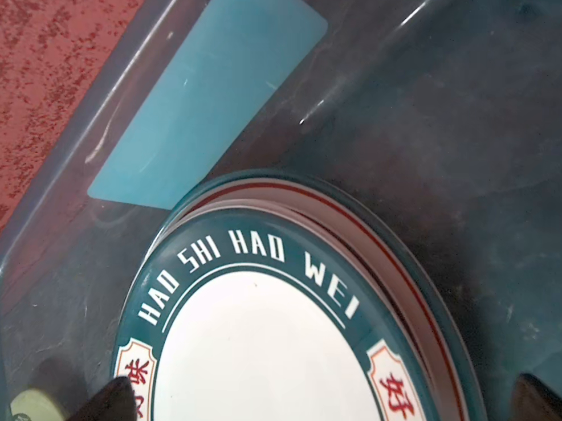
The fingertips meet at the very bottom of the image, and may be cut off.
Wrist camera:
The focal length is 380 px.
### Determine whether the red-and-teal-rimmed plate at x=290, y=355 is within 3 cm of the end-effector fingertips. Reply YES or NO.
NO

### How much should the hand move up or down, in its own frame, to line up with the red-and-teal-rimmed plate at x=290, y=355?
down by 4.1 cm

